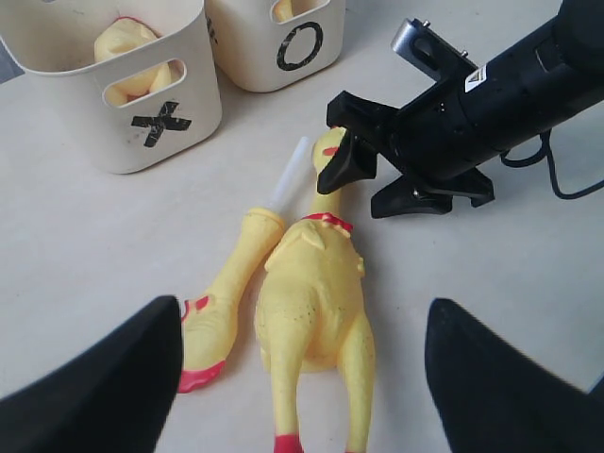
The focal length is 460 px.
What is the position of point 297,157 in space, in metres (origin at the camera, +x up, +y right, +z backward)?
(0.053, -0.004, -0.513)

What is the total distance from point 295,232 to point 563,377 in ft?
0.766

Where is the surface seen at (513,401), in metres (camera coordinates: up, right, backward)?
(-0.031, 0.034, -0.075)

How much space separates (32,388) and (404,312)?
0.354 meters

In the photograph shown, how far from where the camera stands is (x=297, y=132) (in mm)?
540

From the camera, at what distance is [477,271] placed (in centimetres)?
41.7

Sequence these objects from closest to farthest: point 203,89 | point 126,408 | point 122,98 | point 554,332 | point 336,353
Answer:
1. point 126,408
2. point 336,353
3. point 554,332
4. point 203,89
5. point 122,98

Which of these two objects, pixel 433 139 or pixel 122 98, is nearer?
pixel 433 139

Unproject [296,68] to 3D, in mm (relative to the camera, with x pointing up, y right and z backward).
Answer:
(166, -5, -565)

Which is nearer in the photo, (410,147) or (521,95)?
(521,95)

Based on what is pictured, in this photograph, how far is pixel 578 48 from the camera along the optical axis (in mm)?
264

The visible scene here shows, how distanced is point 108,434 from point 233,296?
31.2 centimetres

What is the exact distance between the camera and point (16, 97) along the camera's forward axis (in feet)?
1.996

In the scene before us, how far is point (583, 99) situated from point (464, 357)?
0.827 ft

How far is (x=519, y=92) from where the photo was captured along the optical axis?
29.7cm

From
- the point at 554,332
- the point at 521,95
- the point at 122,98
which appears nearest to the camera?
the point at 521,95

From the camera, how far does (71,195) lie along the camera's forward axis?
500 millimetres

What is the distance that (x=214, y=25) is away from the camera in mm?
515

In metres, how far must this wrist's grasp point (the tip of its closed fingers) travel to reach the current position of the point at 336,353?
0.215

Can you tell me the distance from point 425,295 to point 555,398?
34.2 cm

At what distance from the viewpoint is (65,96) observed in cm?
40.9

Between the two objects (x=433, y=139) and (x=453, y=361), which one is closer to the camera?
(x=453, y=361)

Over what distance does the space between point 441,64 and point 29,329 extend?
40.6 centimetres

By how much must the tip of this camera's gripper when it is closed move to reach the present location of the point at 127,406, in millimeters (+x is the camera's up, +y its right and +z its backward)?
(-6, -34, 32)

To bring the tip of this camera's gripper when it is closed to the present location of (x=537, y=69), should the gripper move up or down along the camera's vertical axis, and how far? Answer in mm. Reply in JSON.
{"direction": "up", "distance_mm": 115}

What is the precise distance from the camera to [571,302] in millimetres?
395

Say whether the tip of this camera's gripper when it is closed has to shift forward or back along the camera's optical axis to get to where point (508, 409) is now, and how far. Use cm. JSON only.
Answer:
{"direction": "back", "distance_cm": 4.3}
